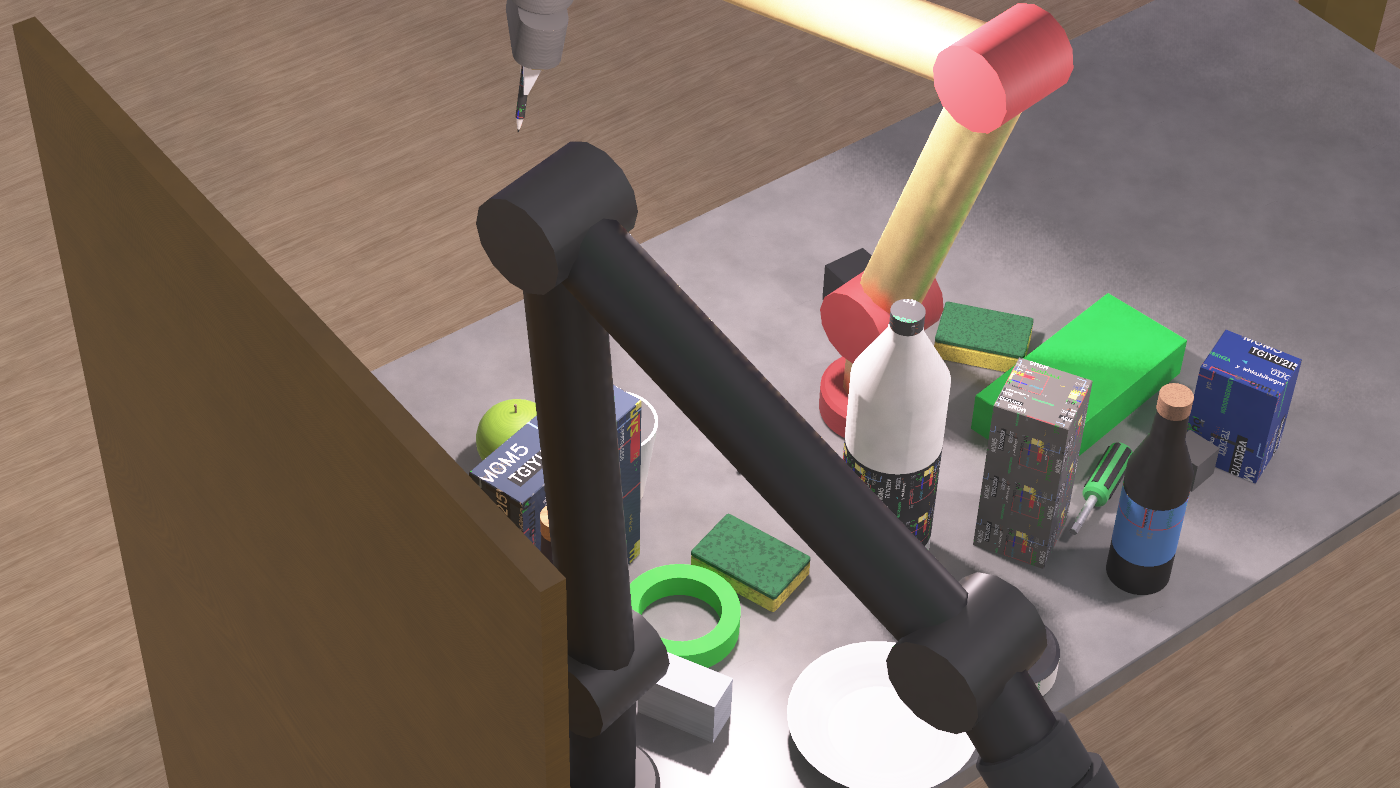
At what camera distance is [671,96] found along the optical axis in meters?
4.378

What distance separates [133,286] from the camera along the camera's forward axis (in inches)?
80.60

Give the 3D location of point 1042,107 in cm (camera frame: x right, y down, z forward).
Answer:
(39.0, -32.7, 285.2)

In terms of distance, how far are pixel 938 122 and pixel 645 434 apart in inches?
16.94

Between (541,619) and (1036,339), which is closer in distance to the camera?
(541,619)

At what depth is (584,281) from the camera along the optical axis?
1689mm

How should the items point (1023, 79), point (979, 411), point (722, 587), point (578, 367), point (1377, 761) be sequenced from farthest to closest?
1. point (1377, 761)
2. point (979, 411)
3. point (722, 587)
4. point (1023, 79)
5. point (578, 367)

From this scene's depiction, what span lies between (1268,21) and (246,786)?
1.493 meters

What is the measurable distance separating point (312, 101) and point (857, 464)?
7.663ft

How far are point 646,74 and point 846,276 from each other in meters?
1.927

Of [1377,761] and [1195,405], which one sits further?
[1377,761]

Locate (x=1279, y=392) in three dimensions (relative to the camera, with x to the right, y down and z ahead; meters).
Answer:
(0.545, -0.001, 2.355)

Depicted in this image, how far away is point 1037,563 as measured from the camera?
7.694 ft

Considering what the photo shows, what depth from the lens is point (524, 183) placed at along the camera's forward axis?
1684mm

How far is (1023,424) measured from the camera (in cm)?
223.6

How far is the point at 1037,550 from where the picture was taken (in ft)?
7.657

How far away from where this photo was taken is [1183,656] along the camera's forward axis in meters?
3.495
